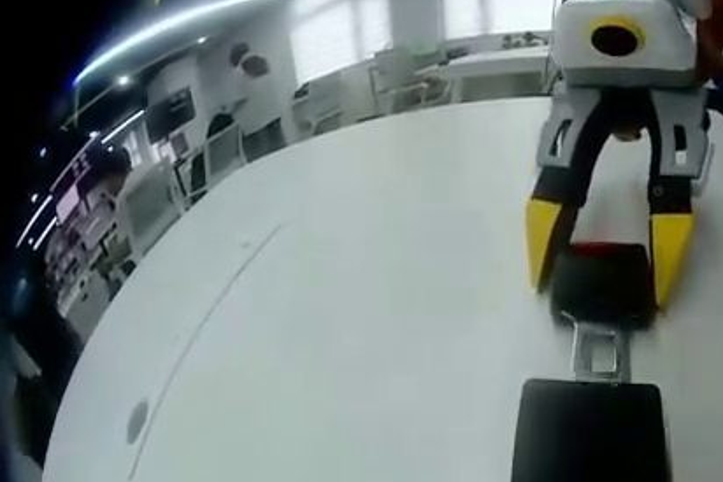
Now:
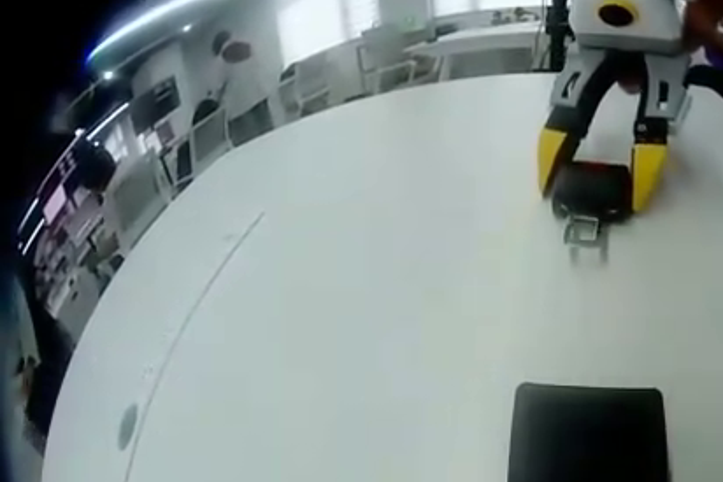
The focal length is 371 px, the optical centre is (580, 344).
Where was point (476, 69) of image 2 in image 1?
[487, 92]
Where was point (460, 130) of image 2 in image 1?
[473, 150]
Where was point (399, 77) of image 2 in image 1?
[411, 99]
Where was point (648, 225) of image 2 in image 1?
hidden
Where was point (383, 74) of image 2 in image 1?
[396, 95]
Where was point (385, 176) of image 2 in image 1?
[400, 192]
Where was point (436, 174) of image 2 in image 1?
[450, 191]
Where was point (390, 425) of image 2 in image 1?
[402, 423]
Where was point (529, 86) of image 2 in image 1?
[538, 111]
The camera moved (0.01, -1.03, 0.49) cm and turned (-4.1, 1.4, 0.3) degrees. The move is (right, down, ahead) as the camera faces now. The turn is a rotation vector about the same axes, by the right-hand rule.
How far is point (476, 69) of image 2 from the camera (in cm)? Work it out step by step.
Same point in image 1: (487, 92)
Lens distortion: too large to triangulate
Estimated depth ≈ 169.2 cm
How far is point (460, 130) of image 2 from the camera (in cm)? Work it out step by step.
Same point in image 1: (473, 150)
Lens distortion: too large to triangulate
Estimated depth ≈ 34.2 cm
